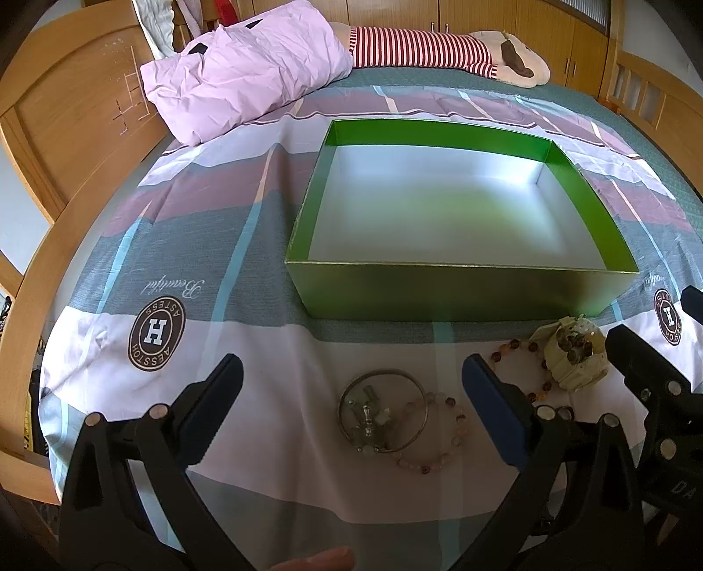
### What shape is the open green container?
Rectangular

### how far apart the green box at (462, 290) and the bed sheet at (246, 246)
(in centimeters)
20.7

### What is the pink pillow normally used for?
Resting your head on

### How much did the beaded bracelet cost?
The photo can't show what the bracelet cost.

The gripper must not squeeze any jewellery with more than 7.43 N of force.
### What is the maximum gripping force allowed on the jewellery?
The maximum gripping force allowed is 7.43 N.

